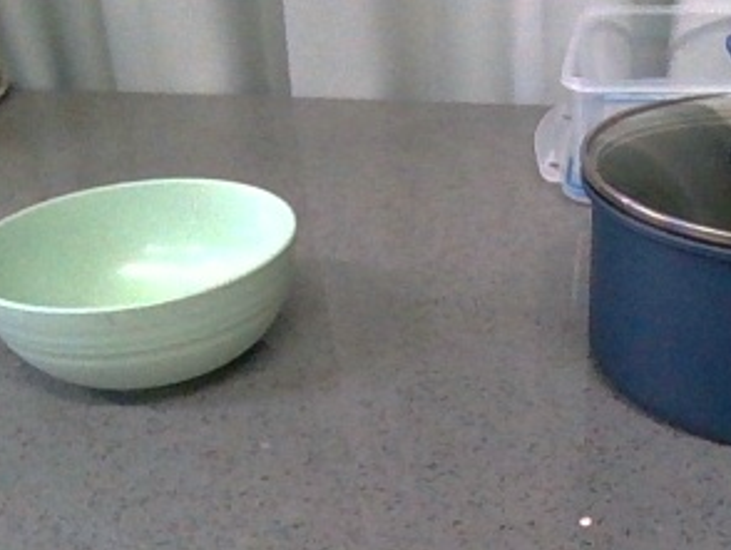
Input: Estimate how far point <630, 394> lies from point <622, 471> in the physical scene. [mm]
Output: 45 millimeters.
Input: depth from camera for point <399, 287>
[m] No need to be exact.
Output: 0.50 meters.
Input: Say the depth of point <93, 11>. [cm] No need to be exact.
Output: 85 centimeters.
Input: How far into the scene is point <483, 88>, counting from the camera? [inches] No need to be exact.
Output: 31 inches.
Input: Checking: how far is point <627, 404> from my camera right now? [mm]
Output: 391 millimeters.
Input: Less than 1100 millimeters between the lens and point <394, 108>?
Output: Yes.
